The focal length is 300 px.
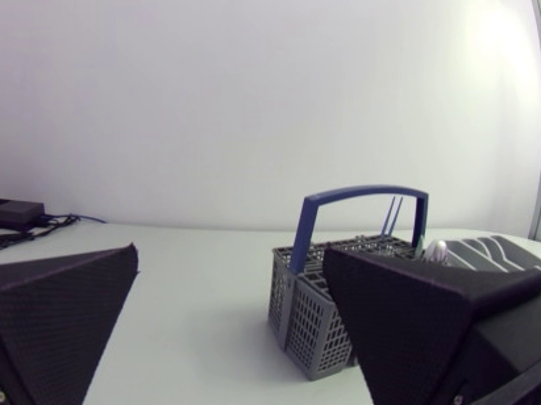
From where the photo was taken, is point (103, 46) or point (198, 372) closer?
point (198, 372)

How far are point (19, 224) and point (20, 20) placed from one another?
65.0 centimetres

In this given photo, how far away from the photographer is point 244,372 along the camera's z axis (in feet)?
1.039

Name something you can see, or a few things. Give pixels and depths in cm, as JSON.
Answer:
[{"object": "basket", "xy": [302, 318], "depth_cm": 32.0}]

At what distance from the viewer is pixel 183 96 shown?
2.352 ft

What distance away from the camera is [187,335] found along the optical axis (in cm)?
37.1

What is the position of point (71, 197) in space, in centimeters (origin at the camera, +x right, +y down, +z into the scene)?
(-57.7, -0.3, 73.3)

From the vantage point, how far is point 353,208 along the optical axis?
873 mm

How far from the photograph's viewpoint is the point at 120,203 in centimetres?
76.2

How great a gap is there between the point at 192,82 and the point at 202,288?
51.8 cm

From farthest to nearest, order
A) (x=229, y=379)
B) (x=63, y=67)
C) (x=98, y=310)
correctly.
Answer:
(x=63, y=67) > (x=229, y=379) > (x=98, y=310)

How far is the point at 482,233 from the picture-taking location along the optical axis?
0.870m

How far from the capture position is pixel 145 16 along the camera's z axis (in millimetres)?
639

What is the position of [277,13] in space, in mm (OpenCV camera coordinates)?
(33, -508, 693)

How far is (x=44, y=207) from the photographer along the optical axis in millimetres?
682

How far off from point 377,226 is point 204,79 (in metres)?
0.671

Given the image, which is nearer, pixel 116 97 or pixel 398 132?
pixel 116 97

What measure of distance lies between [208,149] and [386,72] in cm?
56.8
